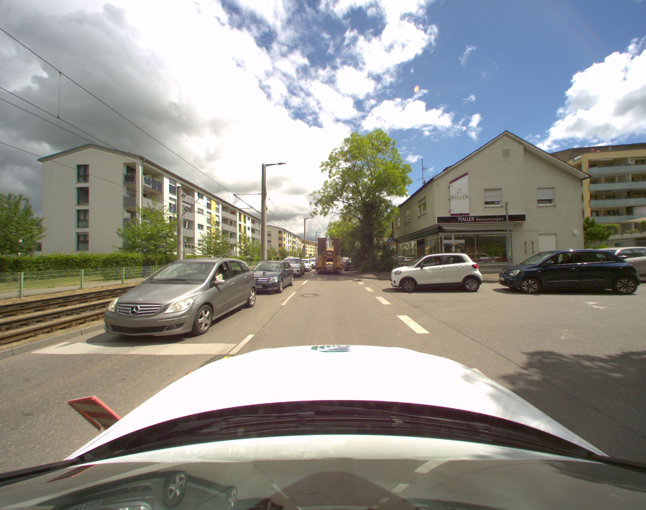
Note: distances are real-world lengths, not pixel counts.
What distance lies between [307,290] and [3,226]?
76.8 ft

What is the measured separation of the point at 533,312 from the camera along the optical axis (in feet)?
19.7

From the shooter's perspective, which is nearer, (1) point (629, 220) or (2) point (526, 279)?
(2) point (526, 279)

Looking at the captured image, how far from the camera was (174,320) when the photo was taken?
14.8 ft

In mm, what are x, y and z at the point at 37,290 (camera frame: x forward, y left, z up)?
(13230, 15885, -2009)

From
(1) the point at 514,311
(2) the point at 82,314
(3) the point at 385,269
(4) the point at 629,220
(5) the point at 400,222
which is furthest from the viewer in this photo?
(4) the point at 629,220

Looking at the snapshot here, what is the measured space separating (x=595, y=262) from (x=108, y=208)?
4171 cm

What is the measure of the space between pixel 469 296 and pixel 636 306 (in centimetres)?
370

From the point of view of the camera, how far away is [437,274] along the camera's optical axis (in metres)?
9.86

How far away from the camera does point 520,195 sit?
16.4 m

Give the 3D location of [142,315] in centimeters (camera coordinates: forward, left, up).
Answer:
(440, 338, -112)

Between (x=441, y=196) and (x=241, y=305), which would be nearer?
(x=241, y=305)

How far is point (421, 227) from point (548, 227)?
26.7 feet

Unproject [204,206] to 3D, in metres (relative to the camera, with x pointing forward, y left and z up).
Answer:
(44.03, 22.32, 8.40)

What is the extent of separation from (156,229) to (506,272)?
2804 cm

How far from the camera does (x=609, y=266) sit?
8033 millimetres

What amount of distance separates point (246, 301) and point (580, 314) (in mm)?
8536

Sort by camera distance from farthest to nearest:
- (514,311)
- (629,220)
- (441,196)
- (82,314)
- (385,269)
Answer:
(629,220) → (385,269) → (441,196) → (82,314) → (514,311)

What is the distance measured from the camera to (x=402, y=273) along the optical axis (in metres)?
10.2

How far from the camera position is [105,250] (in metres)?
29.1

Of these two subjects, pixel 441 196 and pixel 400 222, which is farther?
pixel 400 222

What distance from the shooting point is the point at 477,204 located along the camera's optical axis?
16511 millimetres

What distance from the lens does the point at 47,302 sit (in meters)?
9.98
